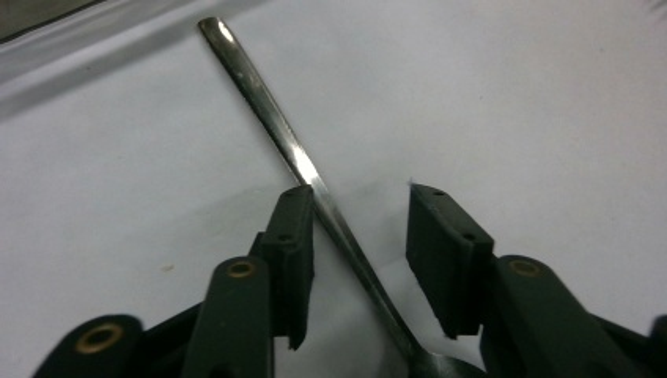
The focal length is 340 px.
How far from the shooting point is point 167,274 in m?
0.106

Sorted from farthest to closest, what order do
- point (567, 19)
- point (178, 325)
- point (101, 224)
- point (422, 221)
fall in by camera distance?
point (567, 19) → point (101, 224) → point (422, 221) → point (178, 325)

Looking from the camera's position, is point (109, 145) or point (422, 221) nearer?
point (422, 221)

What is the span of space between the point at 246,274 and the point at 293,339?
2.0 cm

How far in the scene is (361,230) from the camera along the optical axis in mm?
112

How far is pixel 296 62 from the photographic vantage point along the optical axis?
12.3 cm

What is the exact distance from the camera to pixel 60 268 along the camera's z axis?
0.341 feet

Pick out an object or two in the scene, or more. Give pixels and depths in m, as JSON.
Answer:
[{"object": "spoon", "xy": [315, 178], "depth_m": 0.115}]

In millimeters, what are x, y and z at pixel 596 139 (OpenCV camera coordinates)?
(97, -18, 125)

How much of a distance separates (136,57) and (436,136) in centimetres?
10.9

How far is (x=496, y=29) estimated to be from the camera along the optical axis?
0.131m

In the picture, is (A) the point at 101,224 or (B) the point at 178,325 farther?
(A) the point at 101,224

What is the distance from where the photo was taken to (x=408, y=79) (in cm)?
12.4

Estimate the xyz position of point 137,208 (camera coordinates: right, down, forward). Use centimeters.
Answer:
(-6.3, 0.6, 10.9)

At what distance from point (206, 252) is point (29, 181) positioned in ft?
0.203

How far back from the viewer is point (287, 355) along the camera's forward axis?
0.103 meters

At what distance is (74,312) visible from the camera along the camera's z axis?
102mm

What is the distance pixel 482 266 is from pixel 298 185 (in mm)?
64
